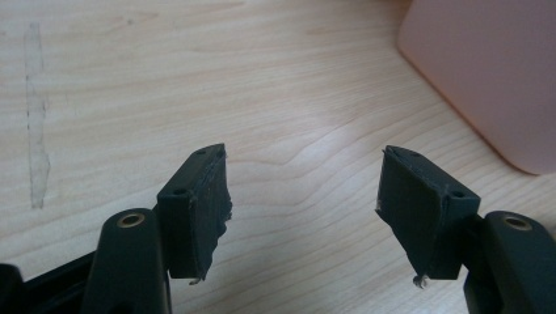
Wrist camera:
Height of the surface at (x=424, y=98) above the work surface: 0 cm
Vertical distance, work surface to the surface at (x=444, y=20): 4 cm
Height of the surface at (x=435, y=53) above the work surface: 2 cm
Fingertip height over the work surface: 4 cm
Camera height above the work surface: 14 cm
